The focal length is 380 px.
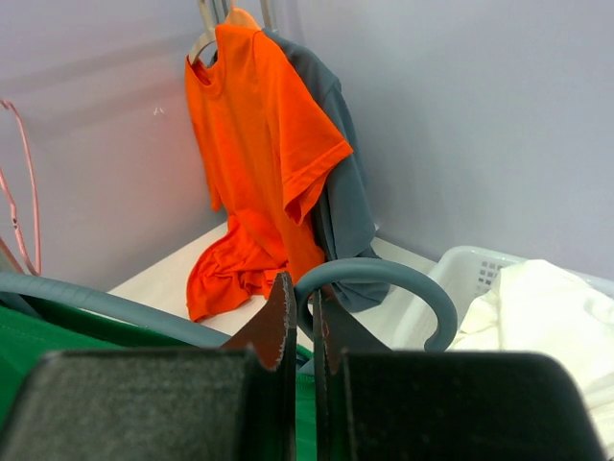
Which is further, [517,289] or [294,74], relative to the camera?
[517,289]

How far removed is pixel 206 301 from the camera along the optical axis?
656 mm

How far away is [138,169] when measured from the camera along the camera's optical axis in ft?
2.446

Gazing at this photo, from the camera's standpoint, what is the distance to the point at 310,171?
436mm

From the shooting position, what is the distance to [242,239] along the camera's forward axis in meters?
0.771

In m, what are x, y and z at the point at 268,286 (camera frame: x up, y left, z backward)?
(-0.092, 0.075, -0.665)

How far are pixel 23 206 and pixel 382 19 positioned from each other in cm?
64.7

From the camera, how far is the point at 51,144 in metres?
0.626

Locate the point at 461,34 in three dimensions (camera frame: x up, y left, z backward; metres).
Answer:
(0.248, -0.187, -0.461)

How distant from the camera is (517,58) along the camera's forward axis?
0.433 meters

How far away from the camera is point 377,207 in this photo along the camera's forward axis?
2.403ft

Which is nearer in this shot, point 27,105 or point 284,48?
point 284,48

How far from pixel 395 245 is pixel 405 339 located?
0.321 metres

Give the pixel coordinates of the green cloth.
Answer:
[34,336]

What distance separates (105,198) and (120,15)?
0.323 metres

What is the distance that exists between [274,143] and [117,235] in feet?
1.504

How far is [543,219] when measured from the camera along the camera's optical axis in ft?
1.668

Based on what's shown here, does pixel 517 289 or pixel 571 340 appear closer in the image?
pixel 571 340
